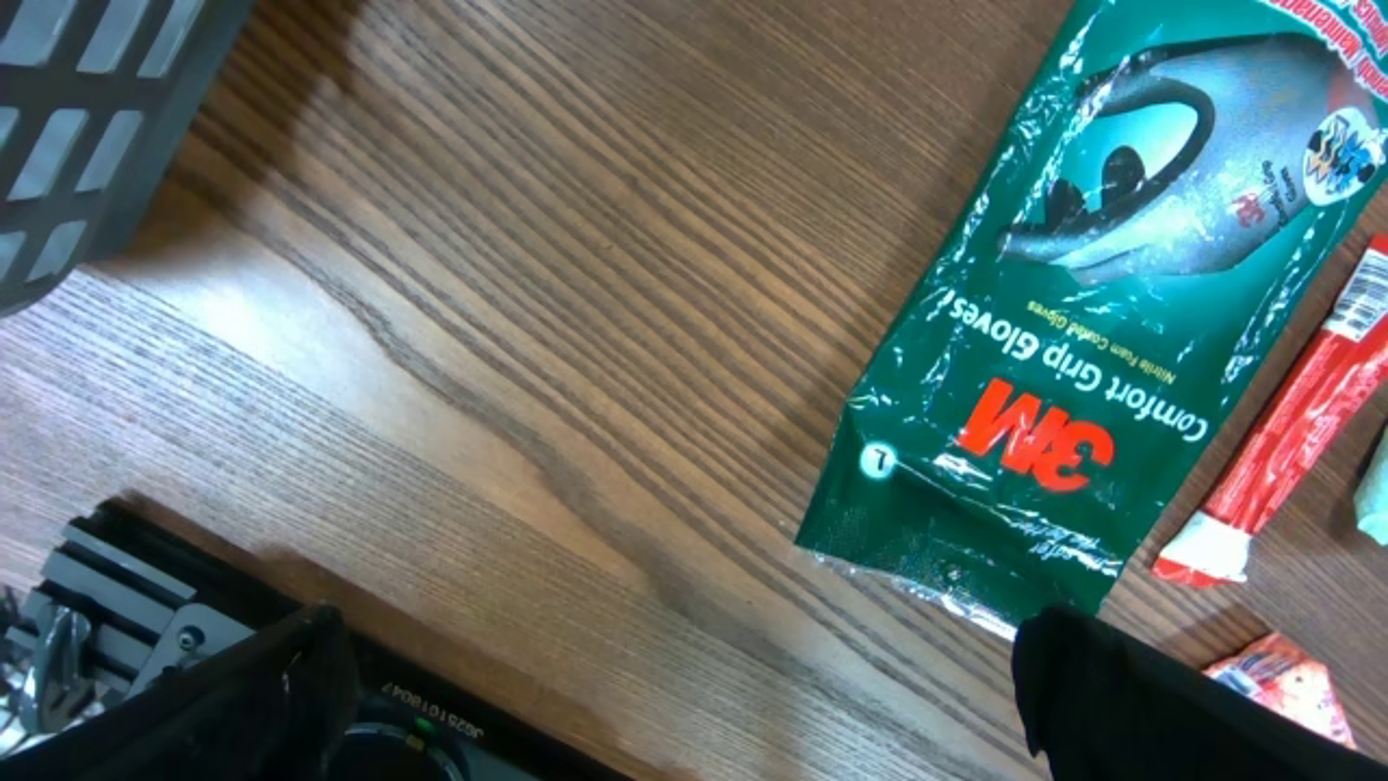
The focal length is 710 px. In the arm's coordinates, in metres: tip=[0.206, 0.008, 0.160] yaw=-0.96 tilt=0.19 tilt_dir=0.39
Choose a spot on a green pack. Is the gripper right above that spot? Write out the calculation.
Green pack: pixel (1183, 176)
Spot straight below the gripper: (673, 357)
Gap right in the picture ≈ 0.172 m
Gap up in the picture ≈ 0.068 m
Picture right, in the arm's axes = (cos(yaw), sin(yaw)) = (cos(-0.96), sin(-0.96)) = (0.574, -0.819)
Picture up, in the arm's axes = (-sin(yaw), cos(yaw)) = (0.819, 0.574)
Move = gap right × picture right + gap up × picture up = 0.172 × (0.574, -0.819) + 0.068 × (0.819, 0.574) = (0.154, -0.102) m
Goal = tip + move = (0.206, 0.008) + (0.154, -0.102) = (0.360, -0.094) m
Length of the move = √(0.154² + (-0.102)²) = 0.185 m
Lined up (within 0.02 m)? 0.185 ≥ 0.02, so no
